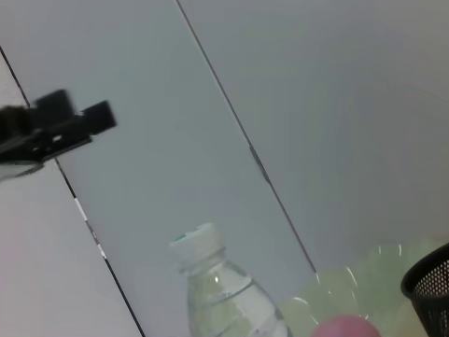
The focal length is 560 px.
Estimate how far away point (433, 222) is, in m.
0.531
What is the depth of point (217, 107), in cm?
65.9
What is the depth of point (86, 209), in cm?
91.0
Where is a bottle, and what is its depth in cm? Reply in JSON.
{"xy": [233, 315], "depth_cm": 33.5}
